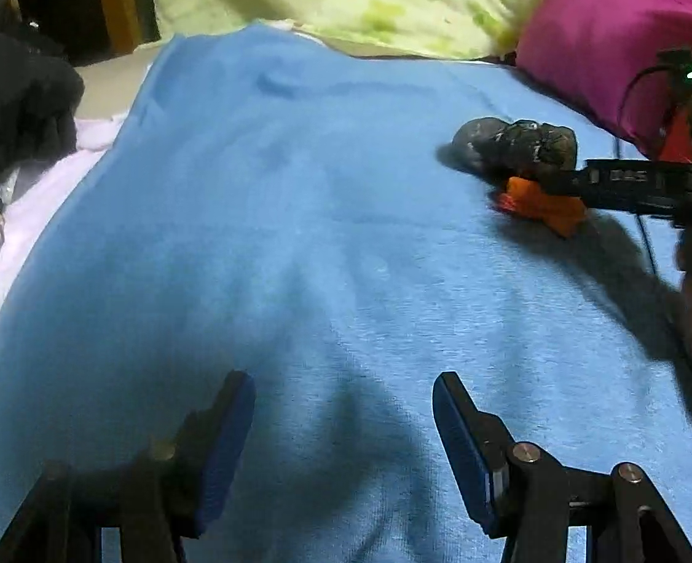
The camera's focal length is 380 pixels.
Find the distance between pixel <227, 259> and the camera. Give it in centimetres.
Answer:
26.8cm
Is pixel <238, 71> in excess of 20cm from the lens?
Answer:
yes
How much farther from the camera is pixel <127, 18> than pixel <485, 105>? Give it in centimetres.
Answer:
17.4cm
please estimate depth for pixel <493, 387>
Give it in centimetres.
Answer:
18.8cm
How far is pixel <238, 71> from pixel <466, 339>? Give it in centimetres.
Answer:
51.4cm
Could you check which is nearer to the camera, pixel <439, 557> or pixel <466, 339>?
Answer:
pixel <439, 557>
